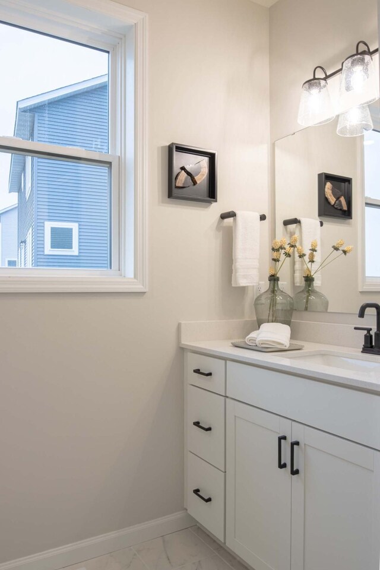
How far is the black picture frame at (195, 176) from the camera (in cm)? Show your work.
Edge pixels: (191, 146), (191, 201)
Physical size ~ 26.1 cm
Apparent size = 201 - 146 = 55 px
Focal length ~ 440 px
Distance = focal length * physical size / apparent size = 440 * 26.1 / 55 = 208.8 cm
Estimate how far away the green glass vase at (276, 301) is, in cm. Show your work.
Edge pixels: (274, 276), (274, 322)
Physical size ~ 22.5 cm
Apparent size = 322 - 276 = 46 px
Distance = focal length * physical size / apparent size = 440 * 22.5 / 46 = 215.2 cm
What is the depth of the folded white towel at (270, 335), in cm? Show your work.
Edge pixels: (246, 336), (290, 339)
Physical size ~ 18.6 cm
Apparent size = sqrt((290 - 246)**2 + (339 - 336)**2) = 44 px
Distance = focal length * physical size / apparent size = 440 * 18.6 / 44 = 186.0 cm
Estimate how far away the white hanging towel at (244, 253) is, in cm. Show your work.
Edge pixels: (247, 211), (245, 286)
Physical size ~ 36.6 cm
Apparent size = sqrt((247 - 245)**2 + (286 - 211)**2) = 75 px
Distance = focal length * physical size / apparent size = 440 * 36.6 / 75 = 214.7 cm
